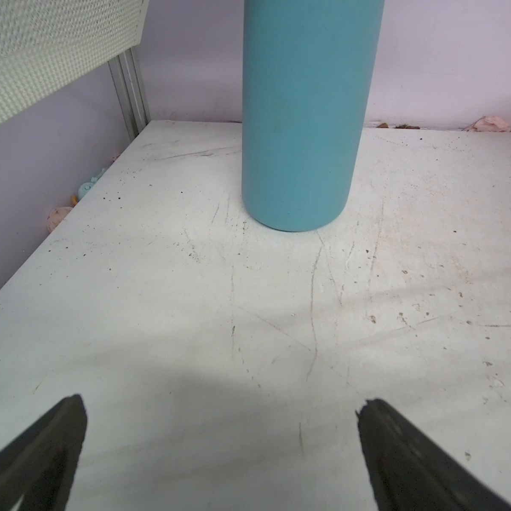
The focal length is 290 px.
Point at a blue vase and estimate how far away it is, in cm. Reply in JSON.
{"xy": [311, 41], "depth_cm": 16.5}
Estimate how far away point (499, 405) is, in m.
0.163
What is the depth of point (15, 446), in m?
0.070
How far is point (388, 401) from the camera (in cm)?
16.9
